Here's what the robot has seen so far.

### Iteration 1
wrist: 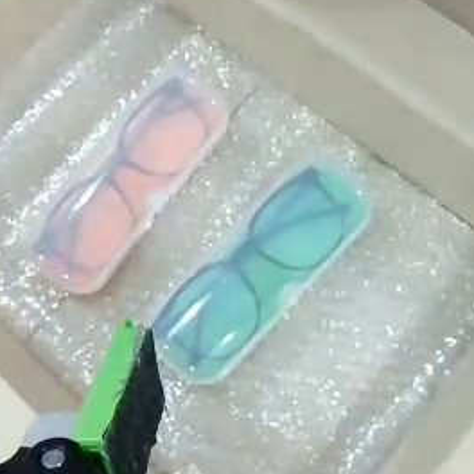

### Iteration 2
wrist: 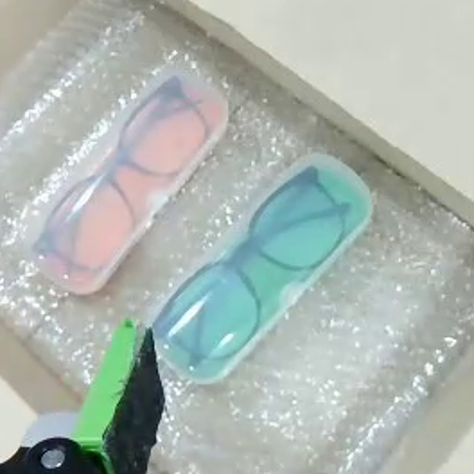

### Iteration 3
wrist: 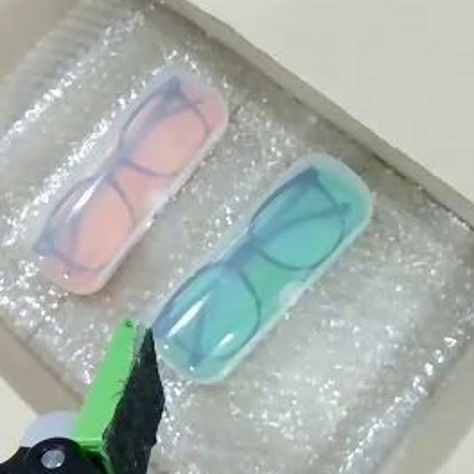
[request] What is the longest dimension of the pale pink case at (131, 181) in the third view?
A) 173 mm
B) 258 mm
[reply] A) 173 mm
